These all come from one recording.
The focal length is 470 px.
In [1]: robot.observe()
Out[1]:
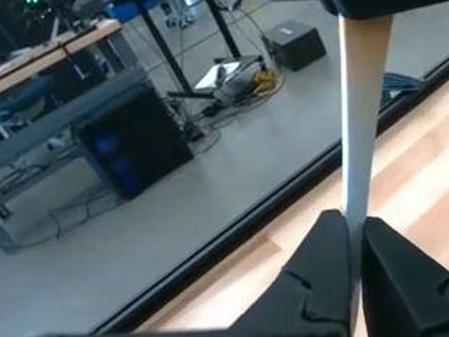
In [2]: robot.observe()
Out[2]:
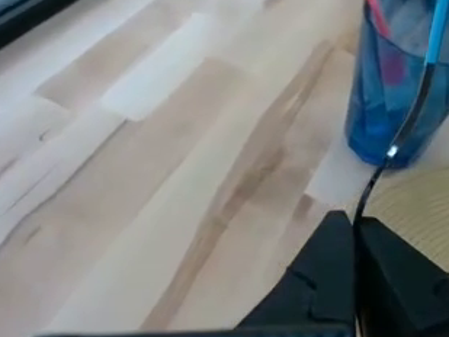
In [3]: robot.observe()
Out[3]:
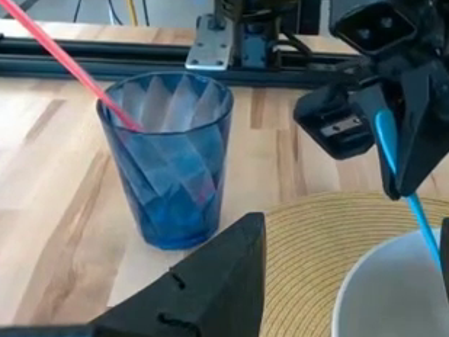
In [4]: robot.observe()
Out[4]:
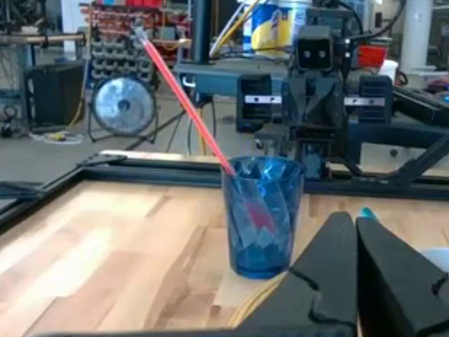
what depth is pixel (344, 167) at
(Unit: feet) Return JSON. {"result_ft": 2}
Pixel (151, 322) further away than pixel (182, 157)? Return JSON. {"result": false}
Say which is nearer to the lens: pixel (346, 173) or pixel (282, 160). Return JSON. {"result": "pixel (282, 160)"}
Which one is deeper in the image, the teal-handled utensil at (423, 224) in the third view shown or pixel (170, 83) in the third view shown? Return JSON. {"result": "pixel (170, 83) in the third view shown"}
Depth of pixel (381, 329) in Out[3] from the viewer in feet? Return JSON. {"result_ft": 1}
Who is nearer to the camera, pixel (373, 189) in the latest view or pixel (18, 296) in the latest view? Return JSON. {"result": "pixel (18, 296) in the latest view"}
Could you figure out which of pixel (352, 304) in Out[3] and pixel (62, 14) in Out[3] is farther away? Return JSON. {"result": "pixel (62, 14) in Out[3]"}
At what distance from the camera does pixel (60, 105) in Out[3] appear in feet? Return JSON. {"result_ft": 2}
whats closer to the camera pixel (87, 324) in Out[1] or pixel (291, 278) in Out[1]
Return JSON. {"result": "pixel (291, 278) in Out[1]"}
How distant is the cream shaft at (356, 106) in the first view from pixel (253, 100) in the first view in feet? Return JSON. {"result_ft": 11}
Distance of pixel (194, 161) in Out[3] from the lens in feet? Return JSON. {"result_ft": 1}
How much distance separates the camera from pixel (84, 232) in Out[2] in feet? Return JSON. {"result_ft": 1}
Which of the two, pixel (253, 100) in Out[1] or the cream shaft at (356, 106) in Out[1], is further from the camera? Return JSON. {"result": "pixel (253, 100) in Out[1]"}
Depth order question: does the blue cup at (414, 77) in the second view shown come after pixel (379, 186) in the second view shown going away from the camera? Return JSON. {"result": false}
